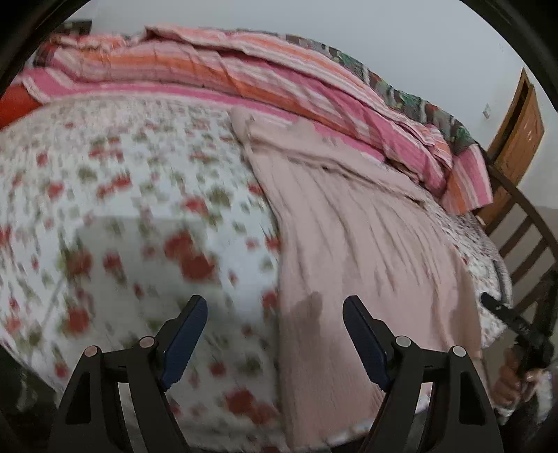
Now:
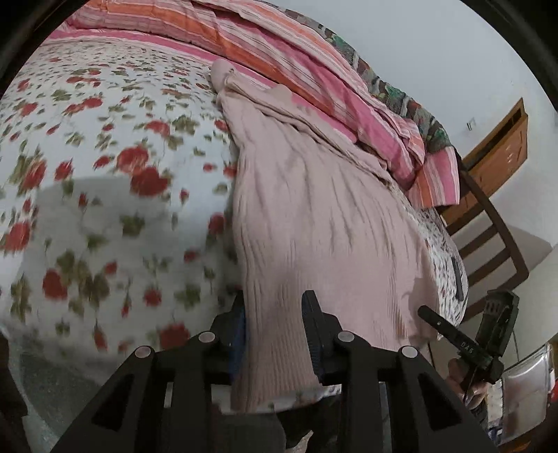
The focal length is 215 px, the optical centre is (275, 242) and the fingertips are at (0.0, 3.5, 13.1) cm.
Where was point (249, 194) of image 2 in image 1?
[294, 267]
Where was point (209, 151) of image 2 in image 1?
[249, 225]
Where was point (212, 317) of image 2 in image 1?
[272, 382]
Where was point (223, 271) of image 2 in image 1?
[277, 342]
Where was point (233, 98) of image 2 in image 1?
[260, 152]
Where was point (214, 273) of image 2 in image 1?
[270, 344]
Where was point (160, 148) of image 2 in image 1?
[202, 231]
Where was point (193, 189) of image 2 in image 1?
[240, 269]
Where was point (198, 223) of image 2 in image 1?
[251, 302]
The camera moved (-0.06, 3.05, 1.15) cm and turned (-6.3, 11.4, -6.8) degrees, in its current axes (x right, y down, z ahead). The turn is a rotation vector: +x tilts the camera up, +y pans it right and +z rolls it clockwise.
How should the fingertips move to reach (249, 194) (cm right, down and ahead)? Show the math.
Same point in image 1: (294, 267)
Lens distortion: small
Corrected for the turn = (294, 267) rotated by (6.3, -11.4, 6.8) degrees = (249, 243)
Parallax in y = 243 − 194 = 49 px
Pixels from centre = 243 − 242 = 1 px
Depth = (focal length × move down − pixels from centre × move ahead) ÷ parallax = (215 × 3.05 − 1 × 1.15) ÷ 49 = (655.75 − 1.15) ÷ 49 = 654.6 ÷ 49 = 13.4 cm
Right of the camera = (x − centre x) × depth ÷ focal length = (249 − 275) × 13.4 ÷ 215 = -1.6 cm
Down from the camera = (y − centre y) × depth ÷ focal length = (194 − 242) × 13.4 ÷ 215 = -3.0 cm
Offset = (right, down, depth) − fingertips = (-1.6, -3.0, 13.4) − (0.0, 3.5, 13.1) = (-1.6, -6.5, 0.3) cm
Would the fingertips close on that exact spot? no
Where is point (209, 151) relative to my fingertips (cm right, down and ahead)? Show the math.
Same point in image 1: (249, 225)
Lens distortion: too large to triangulate
Depth by eye ≈ 13.9 cm
Right of the camera ≈ -4.7 cm
Down from the camera ≈ -6.5 cm
Offset = (right, down, depth) − fingertips = (-4.7, -6.5, 13.9) − (0.0, 3.5, 13.1) = (-4.7, -10.0, 0.8) cm
Would the fingertips close on that exact spot? no
